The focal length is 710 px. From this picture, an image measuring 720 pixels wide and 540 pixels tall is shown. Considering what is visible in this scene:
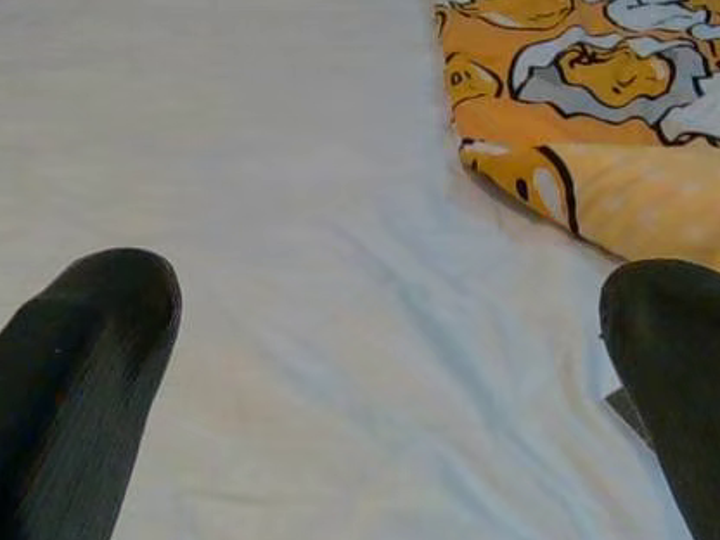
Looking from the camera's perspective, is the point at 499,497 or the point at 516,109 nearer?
the point at 499,497

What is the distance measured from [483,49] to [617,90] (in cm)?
14.5

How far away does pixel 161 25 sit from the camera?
81.3cm

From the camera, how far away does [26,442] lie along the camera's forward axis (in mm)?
61

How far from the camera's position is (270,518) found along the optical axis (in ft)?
1.036

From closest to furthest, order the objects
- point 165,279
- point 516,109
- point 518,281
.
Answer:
point 165,279
point 518,281
point 516,109

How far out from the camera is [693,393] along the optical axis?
0.276ft

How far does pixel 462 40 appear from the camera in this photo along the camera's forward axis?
709 millimetres

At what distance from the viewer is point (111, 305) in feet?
0.265

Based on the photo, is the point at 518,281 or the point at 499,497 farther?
the point at 518,281

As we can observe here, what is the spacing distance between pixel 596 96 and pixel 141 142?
1.281 ft

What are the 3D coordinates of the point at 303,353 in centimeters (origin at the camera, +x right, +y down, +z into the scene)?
(-3.1, 4.6, 39.1)

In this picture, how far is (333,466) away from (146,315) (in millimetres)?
260

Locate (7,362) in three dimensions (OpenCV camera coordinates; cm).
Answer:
(-3.4, 0.9, 6.8)

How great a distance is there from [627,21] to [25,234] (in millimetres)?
616

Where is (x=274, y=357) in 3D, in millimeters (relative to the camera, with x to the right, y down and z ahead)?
(-47, 48, 391)

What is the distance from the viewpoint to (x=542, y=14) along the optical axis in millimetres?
758

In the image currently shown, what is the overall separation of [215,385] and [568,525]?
18.4 cm

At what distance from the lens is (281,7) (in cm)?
83.5

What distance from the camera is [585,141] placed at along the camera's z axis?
537 mm

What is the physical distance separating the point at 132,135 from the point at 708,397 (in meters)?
0.588

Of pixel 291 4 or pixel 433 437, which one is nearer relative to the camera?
pixel 433 437

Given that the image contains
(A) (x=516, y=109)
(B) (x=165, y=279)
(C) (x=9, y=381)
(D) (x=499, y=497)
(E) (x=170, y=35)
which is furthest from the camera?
(E) (x=170, y=35)
